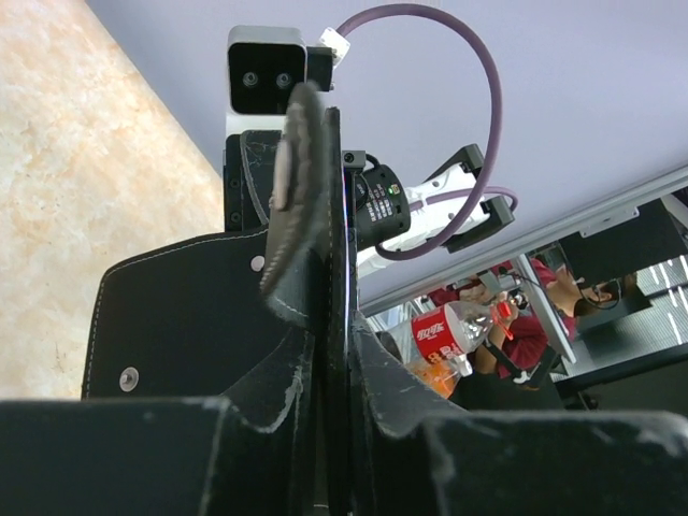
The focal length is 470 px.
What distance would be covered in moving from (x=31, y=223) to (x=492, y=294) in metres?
0.974

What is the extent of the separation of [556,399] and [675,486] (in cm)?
303.5

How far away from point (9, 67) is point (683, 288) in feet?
17.889

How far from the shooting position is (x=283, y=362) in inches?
4.04

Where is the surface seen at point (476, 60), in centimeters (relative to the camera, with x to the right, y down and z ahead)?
(21.6, -32.2, 76.1)

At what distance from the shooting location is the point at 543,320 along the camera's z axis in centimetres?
115.7

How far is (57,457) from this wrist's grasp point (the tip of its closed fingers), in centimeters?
11.9

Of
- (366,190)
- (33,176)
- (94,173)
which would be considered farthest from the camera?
(94,173)

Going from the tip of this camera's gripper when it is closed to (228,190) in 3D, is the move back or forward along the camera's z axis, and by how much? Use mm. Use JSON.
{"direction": "forward", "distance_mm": 99}

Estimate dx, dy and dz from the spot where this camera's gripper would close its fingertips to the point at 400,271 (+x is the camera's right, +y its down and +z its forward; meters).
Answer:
(0.122, 0.009, 0.834)

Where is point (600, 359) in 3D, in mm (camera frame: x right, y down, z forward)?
(2536, 1007, 4630)

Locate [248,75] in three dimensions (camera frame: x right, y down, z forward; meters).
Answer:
(-0.052, -0.099, 0.250)

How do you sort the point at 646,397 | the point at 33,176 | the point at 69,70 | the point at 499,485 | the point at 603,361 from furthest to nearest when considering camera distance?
the point at 603,361 > the point at 646,397 > the point at 69,70 > the point at 33,176 > the point at 499,485

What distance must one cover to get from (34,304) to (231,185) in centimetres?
34.1

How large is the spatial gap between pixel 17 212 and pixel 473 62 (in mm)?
683

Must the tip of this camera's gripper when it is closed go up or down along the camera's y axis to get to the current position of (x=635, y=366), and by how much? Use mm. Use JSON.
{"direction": "down", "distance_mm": 1003}

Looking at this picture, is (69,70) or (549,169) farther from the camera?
(549,169)

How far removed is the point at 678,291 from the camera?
4.535 m

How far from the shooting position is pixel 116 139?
661 mm

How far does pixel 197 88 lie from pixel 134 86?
12.4cm

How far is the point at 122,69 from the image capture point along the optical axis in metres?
0.738

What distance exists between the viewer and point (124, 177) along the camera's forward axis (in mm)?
641

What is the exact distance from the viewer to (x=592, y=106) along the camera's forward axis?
772 mm

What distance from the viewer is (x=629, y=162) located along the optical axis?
0.812 meters

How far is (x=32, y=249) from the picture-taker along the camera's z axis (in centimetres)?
48.1

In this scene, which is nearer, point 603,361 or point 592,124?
point 592,124

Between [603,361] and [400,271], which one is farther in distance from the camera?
[603,361]
